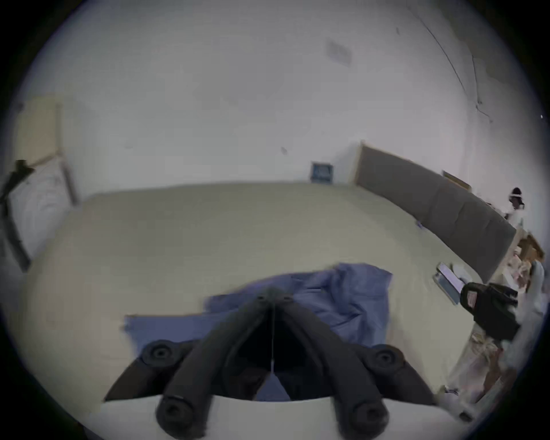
The difference in camera distance, the spot at (256, 171) minus the spot at (177, 240), is 53.5 cm.
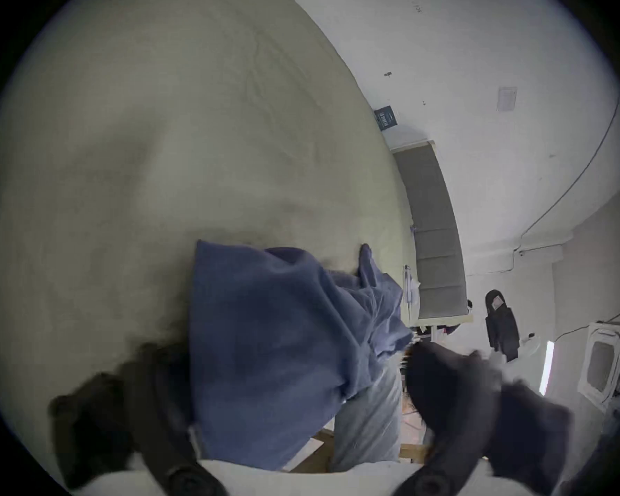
The difference in camera distance, the spot at (456, 161) minus the spot at (361, 180), is 91.2 cm.
